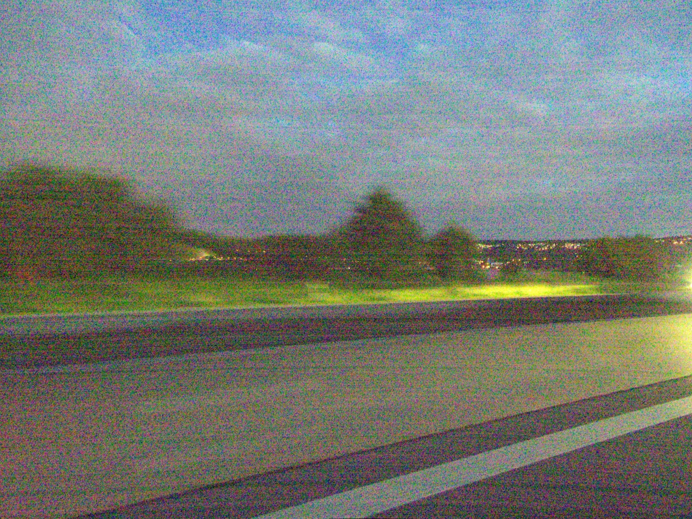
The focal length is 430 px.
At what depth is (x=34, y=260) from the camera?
2248 centimetres

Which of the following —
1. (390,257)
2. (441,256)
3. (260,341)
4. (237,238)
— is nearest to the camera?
(260,341)

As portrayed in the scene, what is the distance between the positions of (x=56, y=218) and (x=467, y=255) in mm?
27557

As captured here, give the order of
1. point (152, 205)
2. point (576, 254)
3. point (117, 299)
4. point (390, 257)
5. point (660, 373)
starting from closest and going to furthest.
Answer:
point (660, 373) → point (117, 299) → point (152, 205) → point (390, 257) → point (576, 254)

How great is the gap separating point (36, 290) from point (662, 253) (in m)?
58.7

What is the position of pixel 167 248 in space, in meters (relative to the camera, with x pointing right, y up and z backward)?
(-10.24, 0.63, -25.27)

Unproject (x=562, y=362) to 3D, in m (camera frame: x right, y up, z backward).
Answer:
(2.46, -1.12, -4.67)

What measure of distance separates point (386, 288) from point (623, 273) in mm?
30729

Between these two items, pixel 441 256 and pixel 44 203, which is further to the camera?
pixel 441 256

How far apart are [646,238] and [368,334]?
54617 millimetres

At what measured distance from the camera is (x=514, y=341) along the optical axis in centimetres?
441

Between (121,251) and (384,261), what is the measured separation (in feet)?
54.3

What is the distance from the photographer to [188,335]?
19.4 feet

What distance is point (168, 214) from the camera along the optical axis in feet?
83.7

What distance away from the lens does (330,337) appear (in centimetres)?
573

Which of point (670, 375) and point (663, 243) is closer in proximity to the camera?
point (670, 375)

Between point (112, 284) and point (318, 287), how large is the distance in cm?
1087

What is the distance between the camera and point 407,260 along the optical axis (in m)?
31.6

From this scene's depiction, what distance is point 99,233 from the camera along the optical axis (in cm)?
2326

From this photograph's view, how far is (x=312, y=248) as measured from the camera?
94.2 feet

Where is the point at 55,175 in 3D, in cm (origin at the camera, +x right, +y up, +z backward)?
(-1521, 422, -2348)

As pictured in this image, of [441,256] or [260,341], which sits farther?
[441,256]

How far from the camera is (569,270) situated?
4722 centimetres
